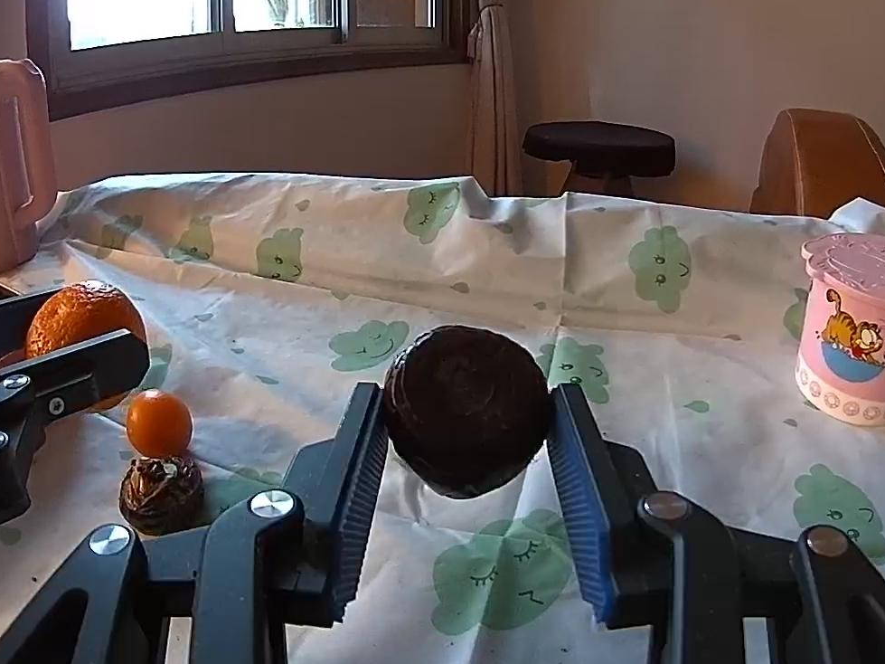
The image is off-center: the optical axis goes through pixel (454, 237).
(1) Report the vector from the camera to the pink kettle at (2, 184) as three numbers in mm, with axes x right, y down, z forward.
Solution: (-466, -71, 415)
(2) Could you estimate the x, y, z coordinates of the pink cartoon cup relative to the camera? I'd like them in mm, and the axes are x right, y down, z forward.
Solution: (207, 22, 217)
